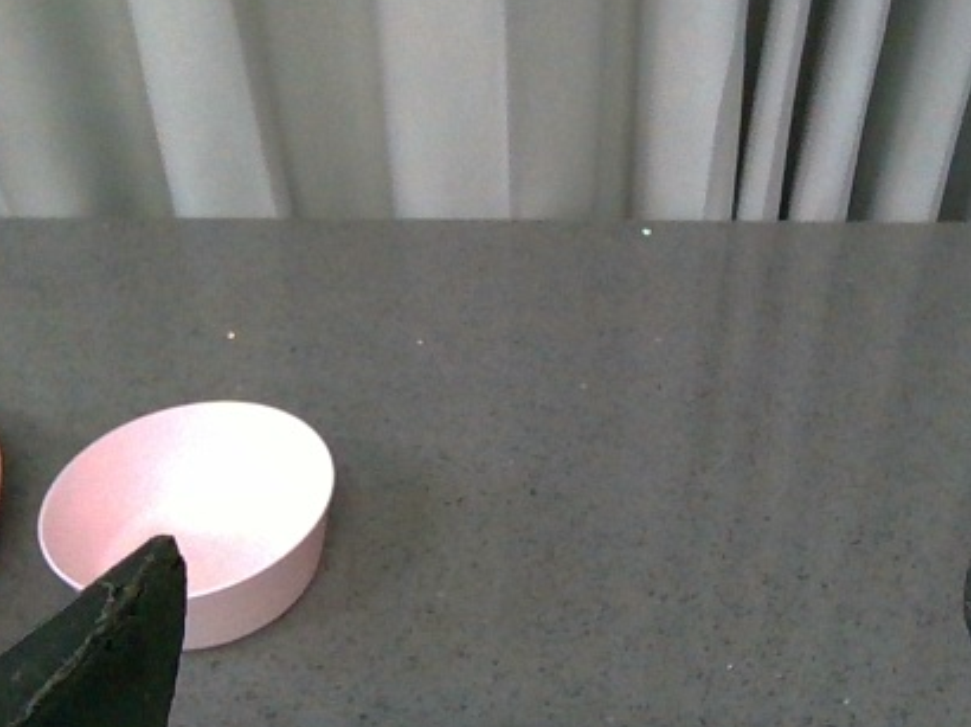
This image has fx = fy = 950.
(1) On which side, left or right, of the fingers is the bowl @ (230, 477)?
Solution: Left.
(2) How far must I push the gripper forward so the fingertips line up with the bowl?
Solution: ~27.8 centimetres.
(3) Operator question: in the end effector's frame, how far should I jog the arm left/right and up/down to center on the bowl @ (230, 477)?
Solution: 13.5 centimetres to the left / 20.3 centimetres down.
